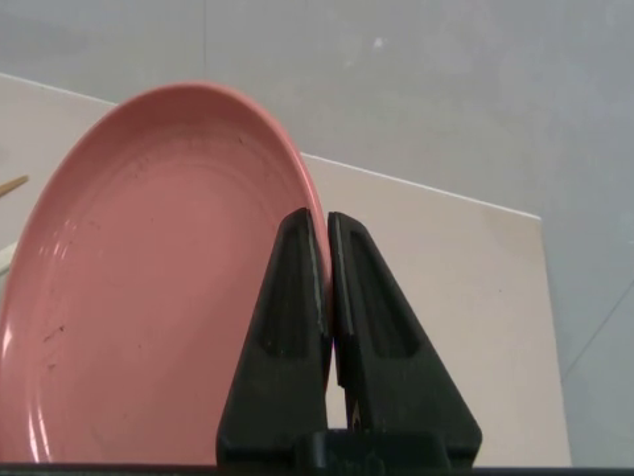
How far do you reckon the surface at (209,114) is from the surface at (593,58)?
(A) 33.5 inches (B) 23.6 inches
B
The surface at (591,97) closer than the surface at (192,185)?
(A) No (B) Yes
A
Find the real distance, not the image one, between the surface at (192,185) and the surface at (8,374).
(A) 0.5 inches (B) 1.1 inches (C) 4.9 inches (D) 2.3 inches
C
